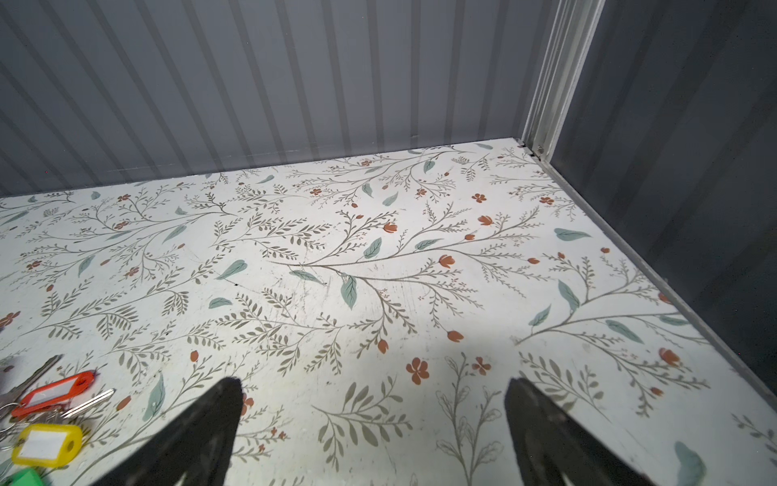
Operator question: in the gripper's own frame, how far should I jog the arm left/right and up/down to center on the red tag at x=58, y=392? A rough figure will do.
25 centimetres to the left, 11 centimetres down.
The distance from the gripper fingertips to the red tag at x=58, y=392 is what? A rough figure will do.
About 28 centimetres.
